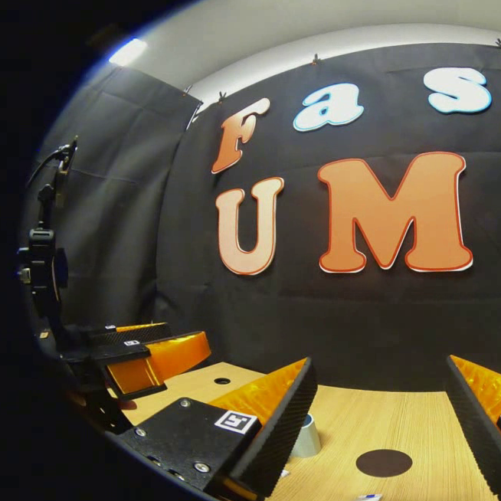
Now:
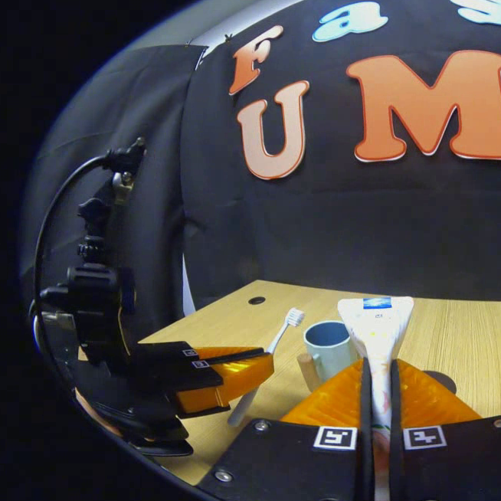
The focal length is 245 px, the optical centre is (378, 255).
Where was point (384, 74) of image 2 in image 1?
[351, 182]
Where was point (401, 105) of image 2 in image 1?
[364, 217]
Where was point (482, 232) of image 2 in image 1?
[435, 335]
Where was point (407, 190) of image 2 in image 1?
[365, 298]
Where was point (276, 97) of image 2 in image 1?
[253, 190]
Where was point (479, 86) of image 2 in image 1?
[435, 195]
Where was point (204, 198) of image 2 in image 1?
[177, 275]
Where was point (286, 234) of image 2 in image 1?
[252, 327]
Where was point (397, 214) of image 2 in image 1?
[356, 320]
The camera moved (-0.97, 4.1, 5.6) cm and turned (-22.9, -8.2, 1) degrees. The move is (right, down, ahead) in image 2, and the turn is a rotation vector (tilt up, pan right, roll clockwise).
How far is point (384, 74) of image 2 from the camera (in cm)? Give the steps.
Same point in image 1: (351, 182)
Lens distortion: too large to triangulate
Depth by eye ≈ 38.6 cm
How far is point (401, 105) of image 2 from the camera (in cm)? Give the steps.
Same point in image 1: (364, 217)
Lens distortion: too large to triangulate
Depth by eye ≈ 40.9 cm
